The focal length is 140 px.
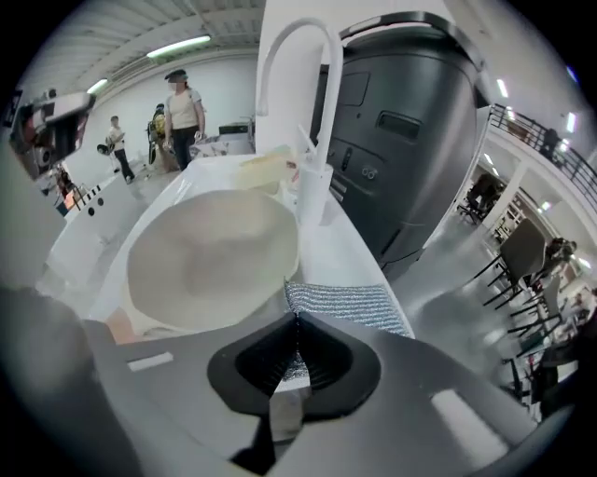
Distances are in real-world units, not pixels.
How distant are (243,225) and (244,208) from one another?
41 mm

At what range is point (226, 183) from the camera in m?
0.425

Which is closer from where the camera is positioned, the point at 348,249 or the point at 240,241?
the point at 348,249

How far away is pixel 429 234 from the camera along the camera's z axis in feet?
1.619

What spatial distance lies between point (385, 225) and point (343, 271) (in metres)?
0.313

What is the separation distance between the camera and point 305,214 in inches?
10.24

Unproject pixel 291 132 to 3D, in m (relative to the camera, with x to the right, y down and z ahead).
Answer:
(-0.031, -0.491, 0.537)

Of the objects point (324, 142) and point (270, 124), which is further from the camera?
point (270, 124)

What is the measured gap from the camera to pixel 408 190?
1.051ft

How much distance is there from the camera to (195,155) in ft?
2.342

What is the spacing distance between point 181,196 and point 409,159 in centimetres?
63.4

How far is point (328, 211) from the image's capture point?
297 mm

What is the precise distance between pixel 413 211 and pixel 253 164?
50.1cm

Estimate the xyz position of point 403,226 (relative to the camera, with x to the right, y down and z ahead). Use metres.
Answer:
(0.325, -0.048, 0.377)

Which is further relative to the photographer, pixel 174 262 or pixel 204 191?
pixel 204 191

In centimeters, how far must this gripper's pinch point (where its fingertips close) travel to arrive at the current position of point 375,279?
14.6

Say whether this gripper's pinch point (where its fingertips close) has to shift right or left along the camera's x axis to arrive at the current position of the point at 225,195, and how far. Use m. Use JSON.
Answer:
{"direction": "left", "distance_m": 0.163}

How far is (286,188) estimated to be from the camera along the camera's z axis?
373 mm

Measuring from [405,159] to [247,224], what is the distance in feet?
1.431

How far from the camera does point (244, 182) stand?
1.364 feet

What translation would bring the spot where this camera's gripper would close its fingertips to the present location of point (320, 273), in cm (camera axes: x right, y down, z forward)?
(3.9, -0.7, 9.7)

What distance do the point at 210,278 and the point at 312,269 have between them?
0.619 feet

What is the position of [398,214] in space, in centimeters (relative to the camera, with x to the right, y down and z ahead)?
(30.0, -8.3, 36.6)

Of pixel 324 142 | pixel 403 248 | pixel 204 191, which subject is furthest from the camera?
pixel 403 248

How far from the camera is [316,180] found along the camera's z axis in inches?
8.30

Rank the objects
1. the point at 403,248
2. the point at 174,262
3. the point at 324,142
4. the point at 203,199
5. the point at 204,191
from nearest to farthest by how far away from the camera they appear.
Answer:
1. the point at 324,142
2. the point at 174,262
3. the point at 203,199
4. the point at 204,191
5. the point at 403,248

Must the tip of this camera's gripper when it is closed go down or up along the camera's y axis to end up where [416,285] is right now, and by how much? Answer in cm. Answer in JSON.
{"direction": "down", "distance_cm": 30.0}
